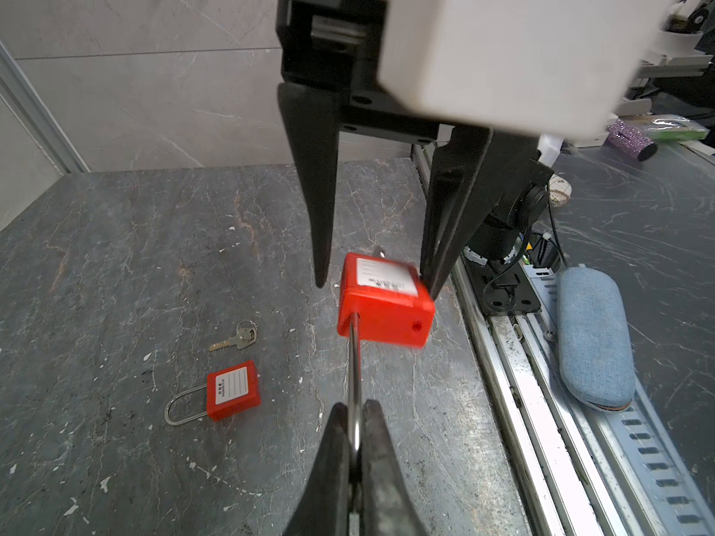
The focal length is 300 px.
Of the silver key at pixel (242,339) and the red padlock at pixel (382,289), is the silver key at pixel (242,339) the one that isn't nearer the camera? yes
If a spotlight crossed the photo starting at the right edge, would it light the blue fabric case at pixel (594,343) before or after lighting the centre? before
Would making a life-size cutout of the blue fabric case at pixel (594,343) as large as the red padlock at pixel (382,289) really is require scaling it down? yes
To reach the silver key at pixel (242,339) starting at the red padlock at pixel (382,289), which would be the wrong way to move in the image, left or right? right
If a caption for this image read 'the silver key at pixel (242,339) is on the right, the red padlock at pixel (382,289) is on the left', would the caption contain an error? yes
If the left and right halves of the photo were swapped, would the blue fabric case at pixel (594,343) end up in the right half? no
